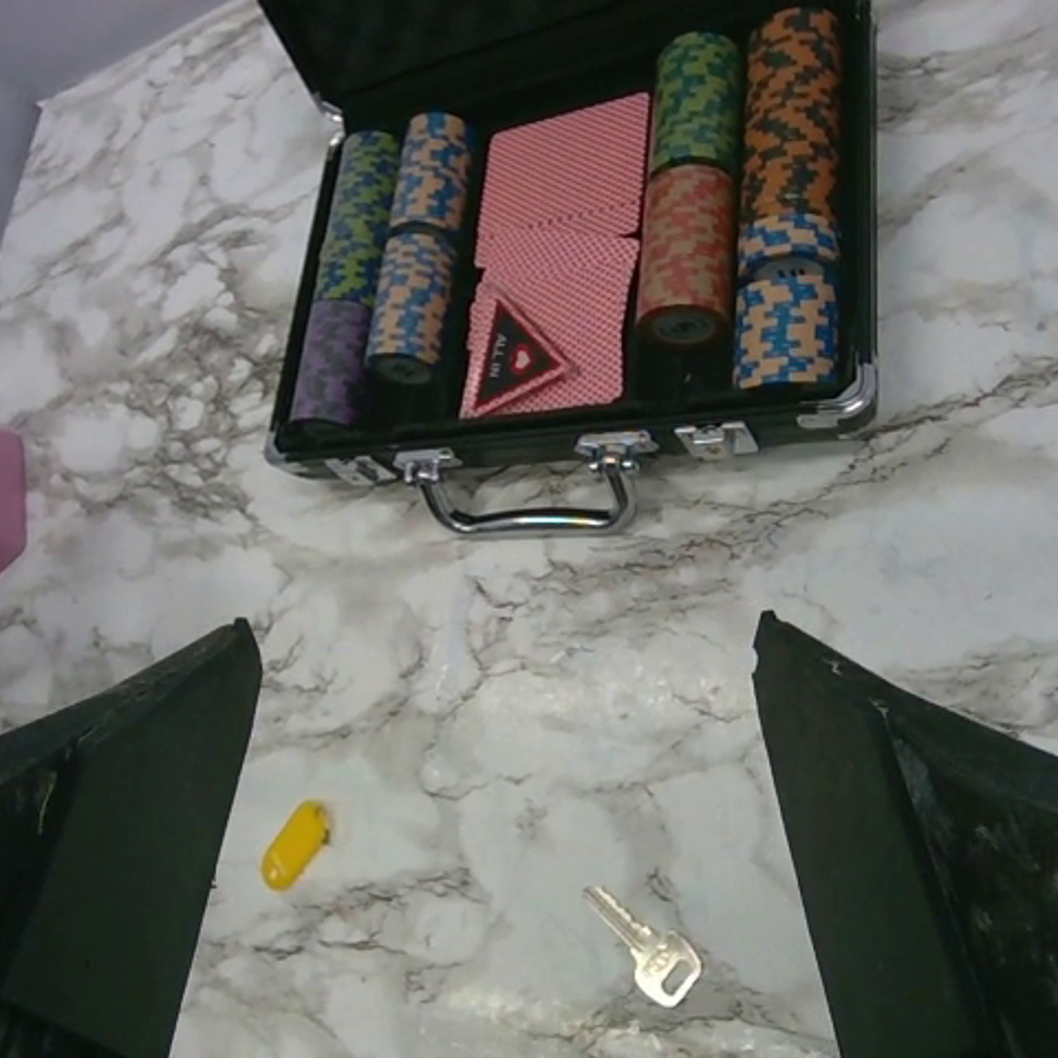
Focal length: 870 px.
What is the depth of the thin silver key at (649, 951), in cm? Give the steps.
True size: about 5.3 cm
Opposite edges: (586, 888), (689, 991)
Size in the image = sqrt((689 - 586)^2 + (991 - 888)^2) = 146 px
Depth = focal length * true size / size in the image = 870 * 5.3 / 146 = 31.6 cm
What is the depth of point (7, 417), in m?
0.652
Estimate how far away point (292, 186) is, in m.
0.568
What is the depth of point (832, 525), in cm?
34.2
